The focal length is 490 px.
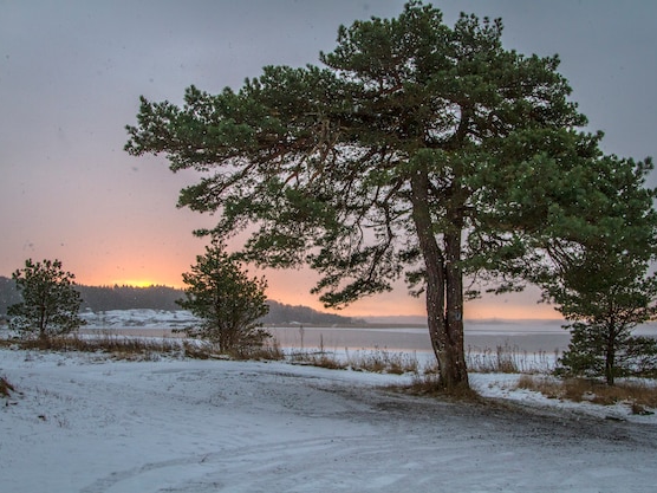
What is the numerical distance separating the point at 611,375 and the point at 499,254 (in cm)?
693

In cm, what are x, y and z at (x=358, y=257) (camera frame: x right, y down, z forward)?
(79, 28, 1268)

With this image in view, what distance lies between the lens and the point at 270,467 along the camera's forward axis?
16.0ft

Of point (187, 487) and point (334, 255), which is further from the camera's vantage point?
point (334, 255)

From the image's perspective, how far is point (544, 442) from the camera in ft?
21.6

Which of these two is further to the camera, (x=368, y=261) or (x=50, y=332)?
(x=50, y=332)

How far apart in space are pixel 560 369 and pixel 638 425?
410 cm

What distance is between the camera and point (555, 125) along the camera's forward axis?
33.8 ft

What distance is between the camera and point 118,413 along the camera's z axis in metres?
7.09

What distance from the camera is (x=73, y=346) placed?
16049 mm

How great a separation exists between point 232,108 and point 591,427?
27.5ft

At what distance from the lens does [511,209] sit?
24.6ft

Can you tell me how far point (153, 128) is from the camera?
949 cm

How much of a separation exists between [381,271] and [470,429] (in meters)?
5.99

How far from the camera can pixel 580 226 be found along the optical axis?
21.4 ft

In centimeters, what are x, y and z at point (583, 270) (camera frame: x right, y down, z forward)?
(469, 44, 887)

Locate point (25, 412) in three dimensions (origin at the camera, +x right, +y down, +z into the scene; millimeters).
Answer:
(-3943, 2154, 6499)

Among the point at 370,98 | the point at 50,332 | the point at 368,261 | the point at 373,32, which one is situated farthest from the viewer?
the point at 50,332

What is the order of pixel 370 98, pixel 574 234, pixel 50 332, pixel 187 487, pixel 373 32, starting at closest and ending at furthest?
pixel 187 487 → pixel 574 234 → pixel 373 32 → pixel 370 98 → pixel 50 332

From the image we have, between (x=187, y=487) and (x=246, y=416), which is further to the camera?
(x=246, y=416)

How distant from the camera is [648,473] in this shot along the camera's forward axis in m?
5.06

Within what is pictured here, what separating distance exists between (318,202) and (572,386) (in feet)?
28.3

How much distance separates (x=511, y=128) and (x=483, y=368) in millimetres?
9575
